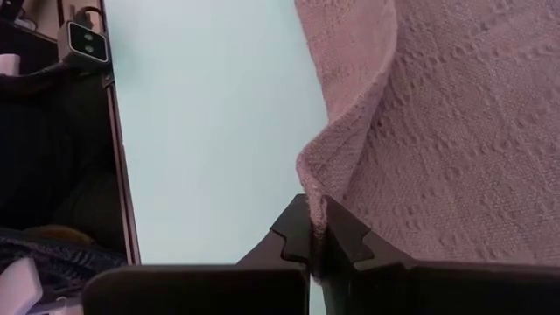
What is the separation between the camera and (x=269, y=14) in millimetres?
263

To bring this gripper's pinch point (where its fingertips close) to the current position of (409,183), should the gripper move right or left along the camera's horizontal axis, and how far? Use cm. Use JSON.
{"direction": "right", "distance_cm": 7.1}

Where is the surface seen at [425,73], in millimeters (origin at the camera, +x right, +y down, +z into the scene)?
(93, -56, 186)

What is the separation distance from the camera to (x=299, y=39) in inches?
9.53

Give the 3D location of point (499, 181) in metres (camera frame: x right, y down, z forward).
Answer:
(0.126, 0.013, 0.164)

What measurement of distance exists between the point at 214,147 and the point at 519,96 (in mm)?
230

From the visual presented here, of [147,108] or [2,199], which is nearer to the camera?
[147,108]

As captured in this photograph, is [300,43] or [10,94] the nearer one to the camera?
[300,43]

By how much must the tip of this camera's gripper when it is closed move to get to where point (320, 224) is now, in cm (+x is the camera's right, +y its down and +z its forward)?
(0.1, 0.1, -2.5)

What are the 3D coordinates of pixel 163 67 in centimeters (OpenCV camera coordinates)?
(-13.9, -10.5, 32.8)

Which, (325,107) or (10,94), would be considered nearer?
(325,107)

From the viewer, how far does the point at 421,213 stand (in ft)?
0.578

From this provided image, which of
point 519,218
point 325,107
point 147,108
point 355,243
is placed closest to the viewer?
point 355,243

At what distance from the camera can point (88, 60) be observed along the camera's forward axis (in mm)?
347

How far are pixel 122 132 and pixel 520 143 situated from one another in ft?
1.227

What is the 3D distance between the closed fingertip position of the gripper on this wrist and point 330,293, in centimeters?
3.6

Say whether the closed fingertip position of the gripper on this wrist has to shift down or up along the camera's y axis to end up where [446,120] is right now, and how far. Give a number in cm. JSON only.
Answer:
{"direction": "up", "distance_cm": 4.3}

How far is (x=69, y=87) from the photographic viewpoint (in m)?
0.693

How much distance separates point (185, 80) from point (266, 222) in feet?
0.606

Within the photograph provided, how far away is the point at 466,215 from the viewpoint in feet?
0.551

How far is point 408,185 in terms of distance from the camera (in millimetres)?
182

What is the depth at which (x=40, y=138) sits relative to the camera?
24.65 inches

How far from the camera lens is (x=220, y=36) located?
0.961ft

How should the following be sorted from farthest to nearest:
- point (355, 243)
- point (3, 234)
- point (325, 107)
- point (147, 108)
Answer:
point (3, 234) > point (147, 108) > point (325, 107) > point (355, 243)

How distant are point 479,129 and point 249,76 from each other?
0.185m

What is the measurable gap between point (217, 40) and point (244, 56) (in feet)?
0.151

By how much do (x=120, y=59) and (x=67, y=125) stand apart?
45.9 centimetres
